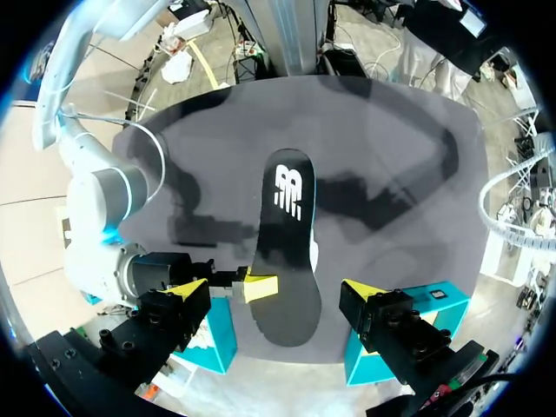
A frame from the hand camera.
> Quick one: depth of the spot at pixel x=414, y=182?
Estimated at 402 millimetres.
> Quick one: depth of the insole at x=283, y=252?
Estimated at 196 millimetres.
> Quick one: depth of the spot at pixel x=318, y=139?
Estimated at 444 millimetres.
